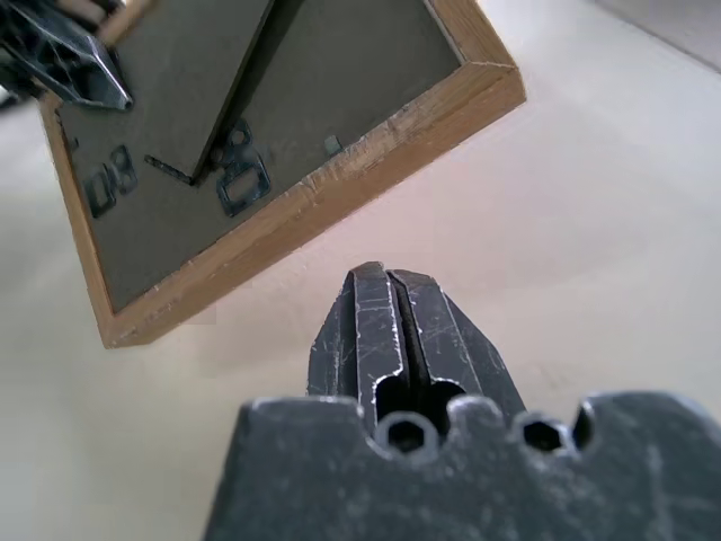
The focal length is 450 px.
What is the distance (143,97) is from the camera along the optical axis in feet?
0.57

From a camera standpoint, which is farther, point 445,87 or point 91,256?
point 91,256

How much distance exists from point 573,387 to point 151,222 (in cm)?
15.9

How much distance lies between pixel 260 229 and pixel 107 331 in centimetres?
8.3

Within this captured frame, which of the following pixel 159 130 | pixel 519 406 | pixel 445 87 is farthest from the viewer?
pixel 159 130

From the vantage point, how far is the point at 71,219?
0.20 metres

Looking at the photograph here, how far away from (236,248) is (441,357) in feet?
0.33

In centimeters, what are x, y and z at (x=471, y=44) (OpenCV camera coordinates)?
(3.2, -6.1, 12.0)

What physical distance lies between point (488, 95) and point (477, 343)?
3.16 inches

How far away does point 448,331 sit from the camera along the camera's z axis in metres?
0.07

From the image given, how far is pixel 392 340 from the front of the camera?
0.219 ft

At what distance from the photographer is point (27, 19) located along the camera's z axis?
0.18 metres

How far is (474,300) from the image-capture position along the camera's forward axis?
154 millimetres

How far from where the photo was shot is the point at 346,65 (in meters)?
0.14

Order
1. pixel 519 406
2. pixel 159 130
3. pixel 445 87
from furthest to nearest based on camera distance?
pixel 159 130 > pixel 445 87 > pixel 519 406

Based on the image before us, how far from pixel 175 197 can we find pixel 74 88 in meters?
0.07

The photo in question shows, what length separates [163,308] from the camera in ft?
0.54

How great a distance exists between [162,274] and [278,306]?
0.151 feet

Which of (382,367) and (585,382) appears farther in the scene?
(585,382)

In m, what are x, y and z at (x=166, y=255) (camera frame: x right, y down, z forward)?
(-0.071, -0.006, 0.167)

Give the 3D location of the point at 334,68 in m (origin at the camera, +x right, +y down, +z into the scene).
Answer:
(-0.006, -0.063, 0.139)

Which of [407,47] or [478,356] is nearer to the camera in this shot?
[478,356]

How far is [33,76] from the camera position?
189 millimetres
